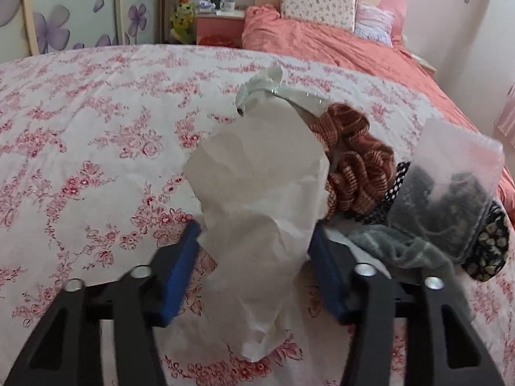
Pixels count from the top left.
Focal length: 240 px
> Which horizontal direction in the camera image points from the brown checked scrunchie toward the pale wrapper: right or left?
left
> Which word wrongly describes where the brown checked scrunchie is relative to the pale wrapper, left or right?
left
> Towing the brown checked scrunchie and the pale wrapper away from the lens together, is the brown checked scrunchie the trailing one?
no
> Compared with the pale wrapper, does the brown checked scrunchie need the focus ring turned more toward infinity?
yes
